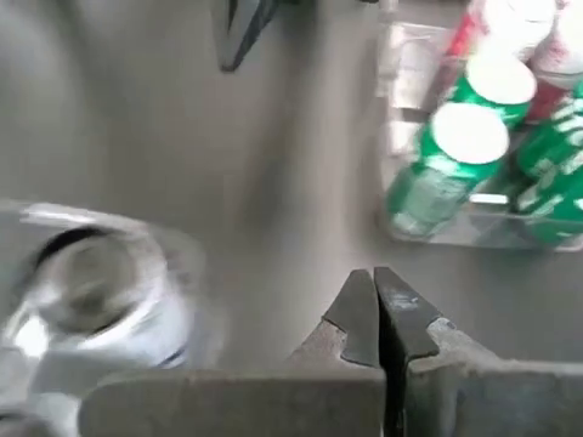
Euclidean the green cans at pixel <549, 153>–pixel <120, 171> (cm)	40.7
pixel <473, 155> ↔ pixel <15, 51> distance (cm)	48.1
the green cans at pixel <549, 153> camera distance (cm)	34.7
farther item, pixel <473, 155> vs pixel <450, 278>	pixel <450, 278>
